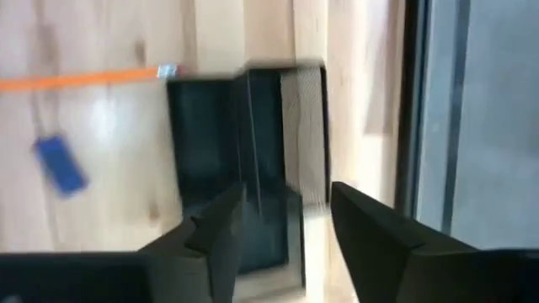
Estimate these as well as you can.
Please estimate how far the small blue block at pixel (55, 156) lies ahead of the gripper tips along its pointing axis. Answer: Estimated 12.6 cm.
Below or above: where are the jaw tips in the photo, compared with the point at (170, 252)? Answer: The jaw tips appear above the point at (170, 252) in the photo.
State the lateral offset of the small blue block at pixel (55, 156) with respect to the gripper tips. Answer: 19.9 cm to the left, more or less.
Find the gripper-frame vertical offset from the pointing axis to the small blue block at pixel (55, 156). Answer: Move 3.2 cm down.
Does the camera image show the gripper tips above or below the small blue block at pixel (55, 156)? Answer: The gripper tips appear below the small blue block at pixel (55, 156) in the camera image.
